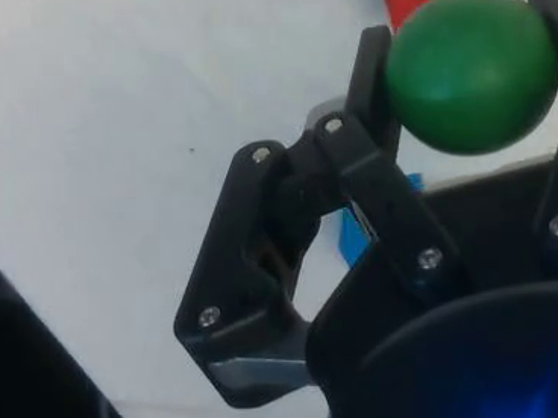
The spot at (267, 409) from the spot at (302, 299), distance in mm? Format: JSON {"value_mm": 133}
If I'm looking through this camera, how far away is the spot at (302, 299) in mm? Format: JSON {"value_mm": 646}
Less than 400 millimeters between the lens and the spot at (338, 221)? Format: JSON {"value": false}
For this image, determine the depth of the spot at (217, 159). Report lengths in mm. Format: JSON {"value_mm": 569}
